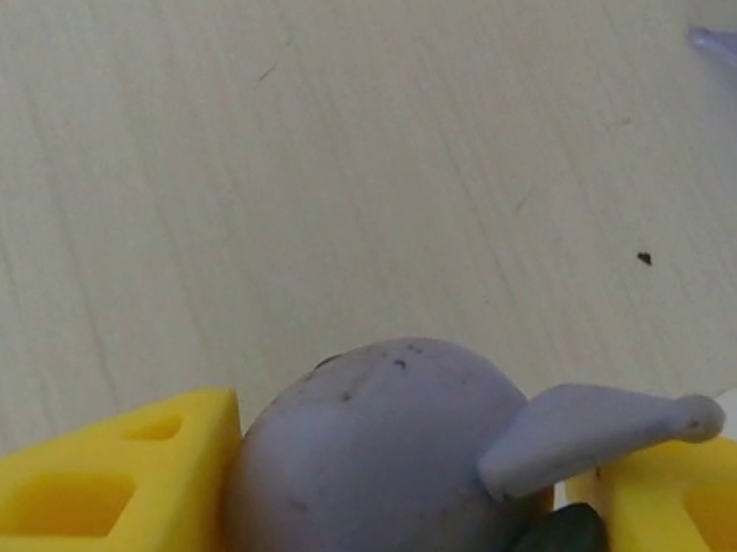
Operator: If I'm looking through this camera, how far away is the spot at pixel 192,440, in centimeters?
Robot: 8.0cm
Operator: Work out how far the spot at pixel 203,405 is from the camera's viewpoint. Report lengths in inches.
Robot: 3.5in
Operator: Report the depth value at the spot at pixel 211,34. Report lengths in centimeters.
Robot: 13.7cm
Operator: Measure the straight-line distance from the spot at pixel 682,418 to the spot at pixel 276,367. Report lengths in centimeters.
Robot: 7.5cm
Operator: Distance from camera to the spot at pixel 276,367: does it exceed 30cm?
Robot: no
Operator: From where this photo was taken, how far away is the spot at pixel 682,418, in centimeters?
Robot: 6.9cm
